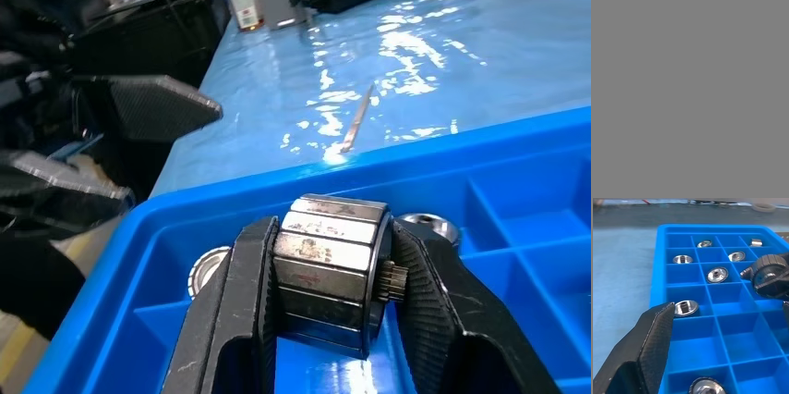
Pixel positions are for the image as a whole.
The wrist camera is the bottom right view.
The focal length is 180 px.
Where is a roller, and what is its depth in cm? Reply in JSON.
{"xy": [706, 391], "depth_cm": 13.7}
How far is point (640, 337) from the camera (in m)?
0.068
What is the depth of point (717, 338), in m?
0.181
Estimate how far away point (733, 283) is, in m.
0.240
